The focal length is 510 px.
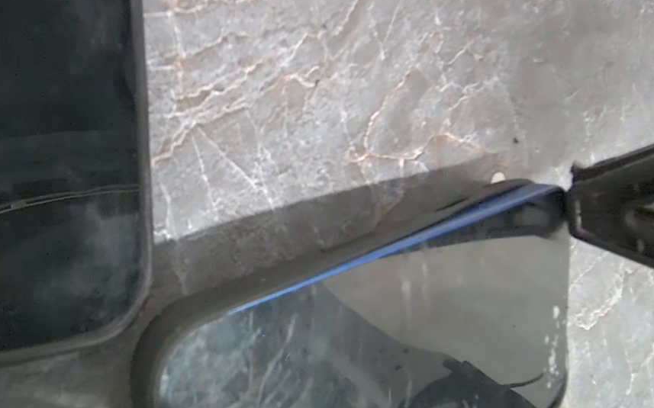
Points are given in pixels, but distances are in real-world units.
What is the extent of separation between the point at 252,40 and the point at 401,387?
0.286 feet

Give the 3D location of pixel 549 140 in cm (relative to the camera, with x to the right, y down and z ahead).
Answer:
(7.5, -2.1, 21.2)

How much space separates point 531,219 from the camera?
17.4cm

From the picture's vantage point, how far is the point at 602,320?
239 mm

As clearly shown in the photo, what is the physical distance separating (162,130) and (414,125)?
81mm

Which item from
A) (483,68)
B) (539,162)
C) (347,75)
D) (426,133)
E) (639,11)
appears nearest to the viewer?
(347,75)

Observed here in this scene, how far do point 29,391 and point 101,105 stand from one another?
0.166ft

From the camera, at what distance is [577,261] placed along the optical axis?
22.6cm

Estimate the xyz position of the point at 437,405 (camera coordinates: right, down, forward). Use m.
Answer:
(0.027, 0.049, 0.148)

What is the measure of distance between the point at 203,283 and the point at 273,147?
35mm

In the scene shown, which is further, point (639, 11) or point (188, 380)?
point (639, 11)

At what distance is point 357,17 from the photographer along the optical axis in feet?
0.472

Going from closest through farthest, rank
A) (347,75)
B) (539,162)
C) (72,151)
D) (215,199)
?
(72,151), (215,199), (347,75), (539,162)

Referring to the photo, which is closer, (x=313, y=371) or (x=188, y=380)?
(x=188, y=380)

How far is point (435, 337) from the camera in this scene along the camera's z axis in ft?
0.477

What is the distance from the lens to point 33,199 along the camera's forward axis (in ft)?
0.247

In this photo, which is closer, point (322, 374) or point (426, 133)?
point (322, 374)

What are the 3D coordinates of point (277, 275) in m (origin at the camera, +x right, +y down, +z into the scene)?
(-0.011, 0.014, 0.112)

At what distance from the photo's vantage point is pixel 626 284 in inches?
9.99

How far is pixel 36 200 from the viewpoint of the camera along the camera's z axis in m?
0.076

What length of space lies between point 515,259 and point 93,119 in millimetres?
129

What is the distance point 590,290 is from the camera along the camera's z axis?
0.763 ft
